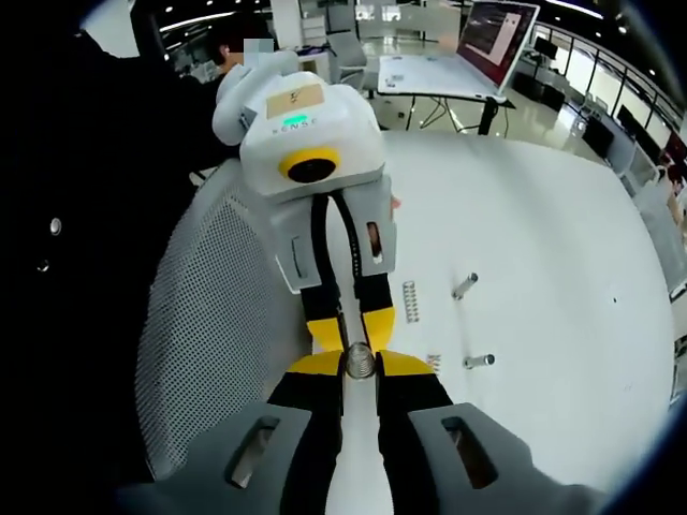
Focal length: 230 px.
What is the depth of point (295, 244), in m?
0.143
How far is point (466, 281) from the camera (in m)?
0.235
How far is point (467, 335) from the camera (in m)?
0.249
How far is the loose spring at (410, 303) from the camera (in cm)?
29.7
